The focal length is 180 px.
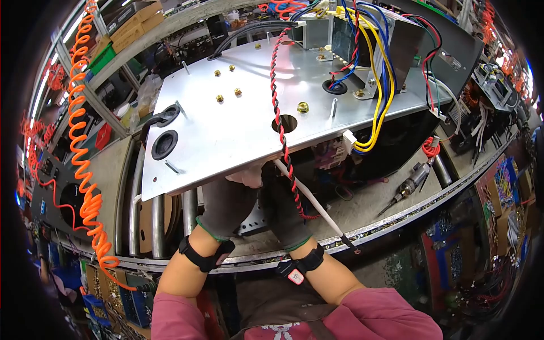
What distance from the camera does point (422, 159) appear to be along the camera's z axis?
17.33 inches

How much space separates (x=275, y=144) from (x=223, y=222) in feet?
0.490

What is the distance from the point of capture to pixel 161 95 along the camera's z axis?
0.751 feet

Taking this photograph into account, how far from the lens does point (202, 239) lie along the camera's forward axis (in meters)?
0.226

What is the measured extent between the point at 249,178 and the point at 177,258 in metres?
0.193

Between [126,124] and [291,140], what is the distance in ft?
3.369

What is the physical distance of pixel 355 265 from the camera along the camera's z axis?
0.943 meters

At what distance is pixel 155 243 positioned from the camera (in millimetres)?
417

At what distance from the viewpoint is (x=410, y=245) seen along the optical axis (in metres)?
0.909

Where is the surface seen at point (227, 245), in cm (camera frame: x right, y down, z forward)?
(-10.3, 14.1, 29.5)

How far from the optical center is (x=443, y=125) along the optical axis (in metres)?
0.478

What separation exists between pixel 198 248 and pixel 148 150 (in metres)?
0.158

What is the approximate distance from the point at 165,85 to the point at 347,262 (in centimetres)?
120.2

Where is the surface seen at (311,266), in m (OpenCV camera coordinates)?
(0.057, 0.186, 0.297)

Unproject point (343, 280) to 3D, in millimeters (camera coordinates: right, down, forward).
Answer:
(124, 224, 284)

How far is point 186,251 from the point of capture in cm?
22.1

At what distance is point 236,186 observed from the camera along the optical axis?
0.230m
